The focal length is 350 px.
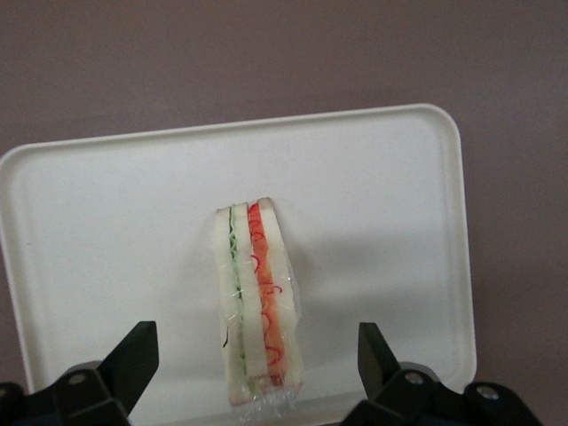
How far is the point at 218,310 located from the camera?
292 millimetres

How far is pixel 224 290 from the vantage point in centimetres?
23.5

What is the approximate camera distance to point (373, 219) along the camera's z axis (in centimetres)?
29.8

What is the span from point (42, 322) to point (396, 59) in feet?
1.201

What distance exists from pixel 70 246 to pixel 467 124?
35.1 cm

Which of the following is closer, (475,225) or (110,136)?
(110,136)

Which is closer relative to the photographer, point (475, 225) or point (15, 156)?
point (15, 156)

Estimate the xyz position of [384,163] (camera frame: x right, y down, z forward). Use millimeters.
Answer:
(85, -46, 296)

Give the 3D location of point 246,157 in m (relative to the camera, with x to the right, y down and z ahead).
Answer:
(-0.033, -0.050, 0.286)

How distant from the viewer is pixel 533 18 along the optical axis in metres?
0.300

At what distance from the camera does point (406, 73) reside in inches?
11.54

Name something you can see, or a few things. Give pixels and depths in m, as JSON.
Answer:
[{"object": "sandwich", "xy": [258, 306], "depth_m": 0.224}, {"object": "tray", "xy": [116, 223], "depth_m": 0.280}]

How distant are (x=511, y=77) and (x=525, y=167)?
8.0cm

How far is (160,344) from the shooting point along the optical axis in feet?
0.949

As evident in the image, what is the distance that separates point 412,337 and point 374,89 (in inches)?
8.72

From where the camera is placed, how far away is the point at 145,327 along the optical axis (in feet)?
0.462

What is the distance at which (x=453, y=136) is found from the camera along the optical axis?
29.6 cm

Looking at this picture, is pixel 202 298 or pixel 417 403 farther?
pixel 202 298
